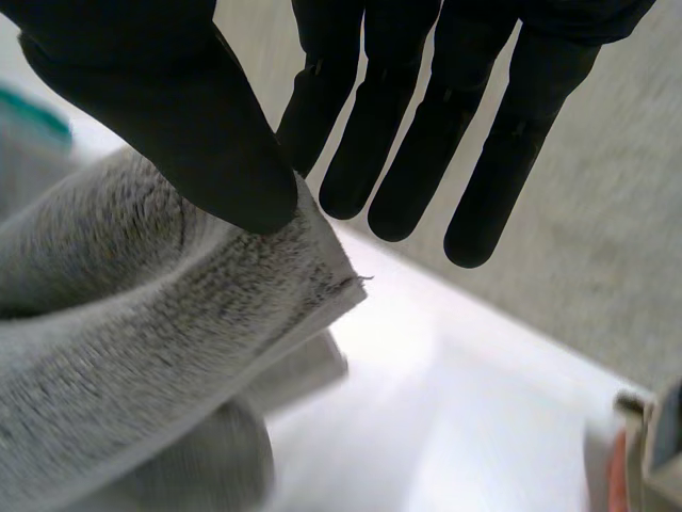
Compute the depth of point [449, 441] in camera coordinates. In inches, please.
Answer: 15.5 inches from the camera.
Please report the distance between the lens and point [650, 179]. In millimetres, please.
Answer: Its depth is about 545 millimetres.
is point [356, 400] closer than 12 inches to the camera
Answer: No.
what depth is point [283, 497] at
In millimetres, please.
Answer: Estimated at 293 millimetres.
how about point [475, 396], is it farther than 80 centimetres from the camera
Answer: No.
